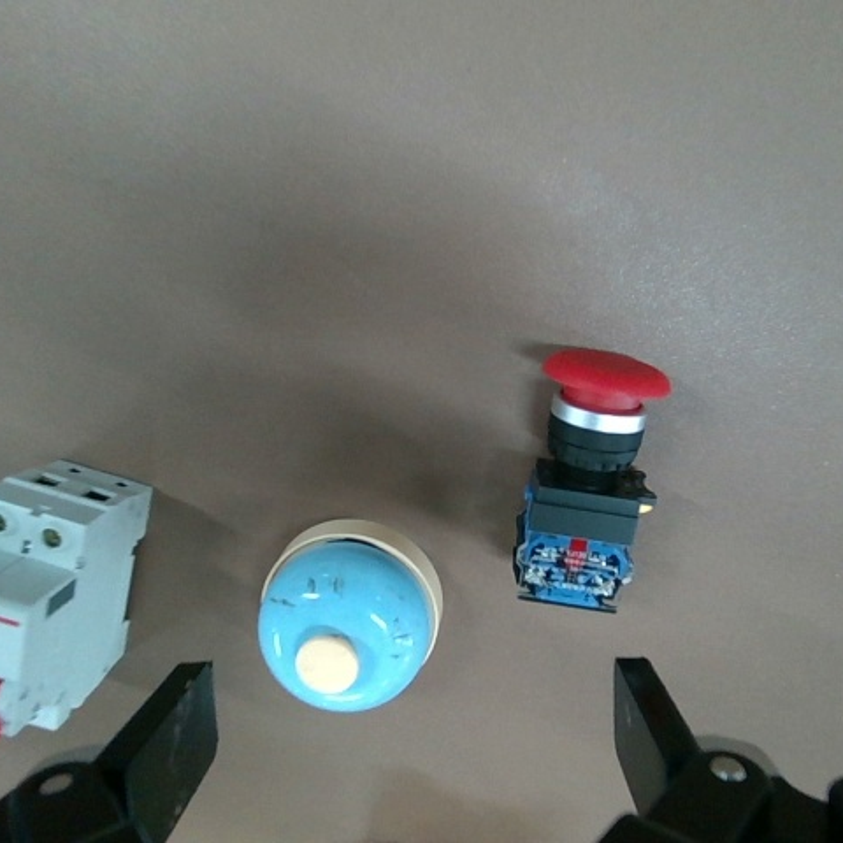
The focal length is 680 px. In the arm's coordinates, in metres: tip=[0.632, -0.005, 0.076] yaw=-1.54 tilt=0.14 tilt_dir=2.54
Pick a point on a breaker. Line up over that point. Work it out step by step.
Breaker: at (16, 619)
Spot straight below the gripper: (444, 540)
Gap right in the image ≈ -0.114 m
Gap up in the image ≈ 0.001 m
Image right, in the arm's axes = (cos(yaw), sin(yaw)) = (cos(-1.54), sin(-1.54)) = (0.031, -1.000)
Image up, in the arm's axes = (-sin(yaw), cos(yaw)) = (1.000, 0.031)
Move = gap right × image right + gap up × image up = -0.114 × (0.031, -1.000) + 0.001 × (1.000, 0.031) = (-0.003, 0.114) m
Target = tip + move = (0.632, -0.005) + (-0.003, 0.114) = (0.629, 0.109) m
Distance to move = √((-0.003)² + 0.114²) = 0.114 m
Lined up before moving (within 0.02 m)? 0.114 ≥ 0.02, so no
